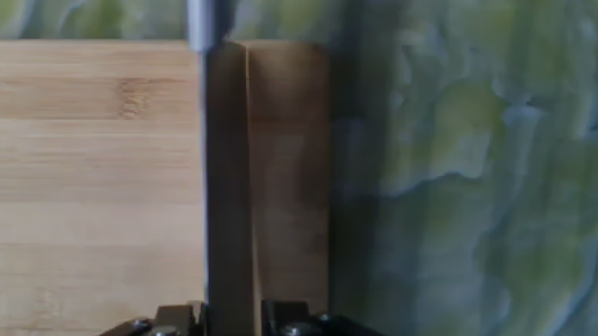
### Distance from point 295,274 to point 481,66?
1. 0.5 in 2. 1.1 in 3. 5.3 in 4. 2.4 in
3

### What's the depth of point 471,7 in this frame?
1. 7.3 in 2. 13.5 in 3. 45.9 in 4. 24.9 in
2

### Point 497,35 is how far from the camera?
1. 13.5 in 2. 6.5 in 3. 3.2 in
1

### the depth at point 42,220?
1. 22.9 in 2. 13.1 in
2

### Has point 295,274 got more than 22 in of space between it and the camera?
1. No 2. Yes
1

### Find the depth of point 481,66.
1. 7.8 in 2. 2.5 in 3. 13.6 in 4. 4.4 in
3

